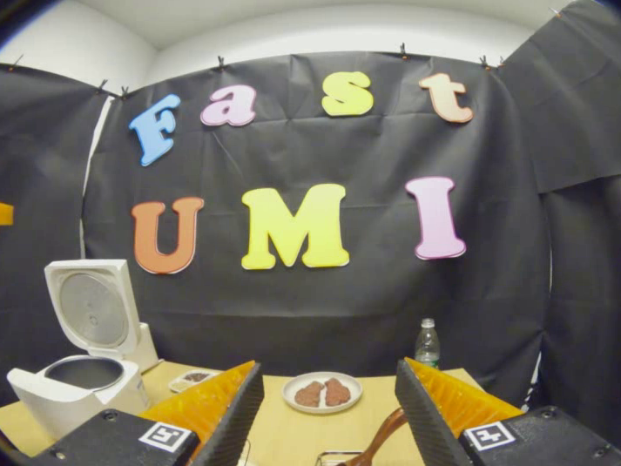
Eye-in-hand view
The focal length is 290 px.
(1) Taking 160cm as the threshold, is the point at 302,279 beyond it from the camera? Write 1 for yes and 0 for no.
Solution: 0
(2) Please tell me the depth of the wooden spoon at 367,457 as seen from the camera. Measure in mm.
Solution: 242mm
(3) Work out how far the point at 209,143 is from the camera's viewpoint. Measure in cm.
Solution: 96.2cm
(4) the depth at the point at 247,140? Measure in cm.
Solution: 97.5cm
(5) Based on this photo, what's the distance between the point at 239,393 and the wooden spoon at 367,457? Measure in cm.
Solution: 30.5cm
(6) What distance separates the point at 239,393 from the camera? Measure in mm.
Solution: 103mm
